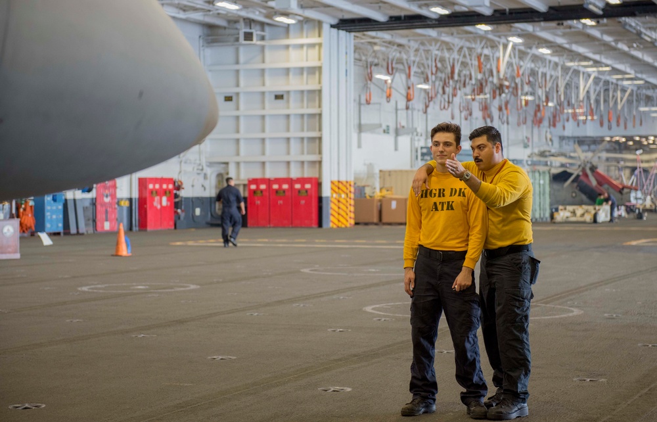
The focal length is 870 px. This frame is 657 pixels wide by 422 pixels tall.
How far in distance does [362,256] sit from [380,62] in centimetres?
2954

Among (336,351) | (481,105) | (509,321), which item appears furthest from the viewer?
(481,105)

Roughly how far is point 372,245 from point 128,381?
16.9 meters

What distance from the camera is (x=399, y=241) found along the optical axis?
25.1 m

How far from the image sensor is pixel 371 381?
6.69m

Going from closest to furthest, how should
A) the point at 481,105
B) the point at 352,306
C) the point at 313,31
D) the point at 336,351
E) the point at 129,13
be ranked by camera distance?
the point at 129,13, the point at 336,351, the point at 352,306, the point at 313,31, the point at 481,105

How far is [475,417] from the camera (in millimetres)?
5543

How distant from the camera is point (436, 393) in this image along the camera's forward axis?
5.79m

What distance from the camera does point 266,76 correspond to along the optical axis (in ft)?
114

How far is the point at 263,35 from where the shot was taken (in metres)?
34.7

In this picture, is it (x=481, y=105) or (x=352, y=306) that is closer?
(x=352, y=306)

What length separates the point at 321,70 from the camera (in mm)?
33625

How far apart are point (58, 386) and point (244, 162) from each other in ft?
96.1

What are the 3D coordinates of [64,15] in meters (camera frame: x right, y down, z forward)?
(-0.68, -0.51, 2.25)

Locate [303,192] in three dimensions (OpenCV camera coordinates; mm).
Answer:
(-993, -735, 34094)

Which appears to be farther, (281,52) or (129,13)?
(281,52)

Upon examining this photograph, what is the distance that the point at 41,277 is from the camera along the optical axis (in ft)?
49.7

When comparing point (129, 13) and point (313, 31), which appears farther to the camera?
point (313, 31)

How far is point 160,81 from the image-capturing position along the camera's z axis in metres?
2.51

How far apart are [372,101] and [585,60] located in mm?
11657

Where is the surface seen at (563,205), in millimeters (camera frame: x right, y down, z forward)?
(12582, -299, 46531)

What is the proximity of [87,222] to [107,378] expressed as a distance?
25.2 m

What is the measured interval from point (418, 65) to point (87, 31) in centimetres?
4954
